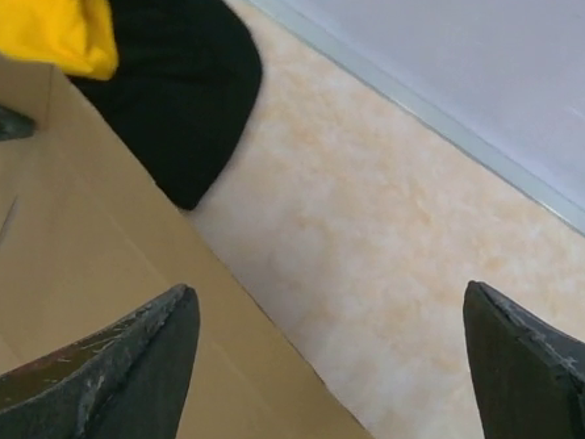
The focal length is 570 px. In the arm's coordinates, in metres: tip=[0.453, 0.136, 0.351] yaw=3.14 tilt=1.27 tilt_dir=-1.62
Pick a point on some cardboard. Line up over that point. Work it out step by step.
Cardboard: at (76, 241)
Spot straight below the gripper: (287, 369)
Error right in the picture ≈ -0.126 m
Error up in the picture ≈ 0.080 m
Picture right, in the arm's axes = (cos(yaw), sin(yaw)) = (cos(3.14), sin(3.14)) = (-1.000, 0.002)
Picture up, in the arm's axes = (-sin(yaw), cos(yaw)) = (-0.002, -1.000)
Move = error right · picture right + error up · picture up = -0.126 · (-1.000, 0.002) + 0.080 · (-0.002, -1.000) = (0.126, -0.080) m
Goal = tip + move = (0.453, 0.136) + (0.126, -0.080) = (0.579, 0.056) m
Distance to move = √(0.126² + (-0.080)²) = 0.149 m
Lined up already (within 0.02 m)? 0.149 ≥ 0.02, so no
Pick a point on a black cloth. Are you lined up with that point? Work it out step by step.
Black cloth: at (176, 96)
Spot straight below the gripper: (287, 369)
Error right in the picture ≈ -0.099 m
Error up in the picture ≈ 0.265 m
Picture right, in the arm's axes = (cos(yaw), sin(yaw)) = (cos(3.14), sin(3.14)) = (-1.000, 0.002)
Picture up, in the arm's axes = (-sin(yaw), cos(yaw)) = (-0.002, -1.000)
Move = error right · picture right + error up · picture up = -0.099 · (-1.000, 0.002) + 0.265 · (-0.002, -1.000) = (0.098, -0.265) m
Goal = tip + move = (0.453, 0.136) + (0.098, -0.265) = (0.551, -0.129) m
Distance to move = √(0.098² + (-0.265)²) = 0.283 m
Lined up (within 0.02 m)? 0.283 ≥ 0.02, so no
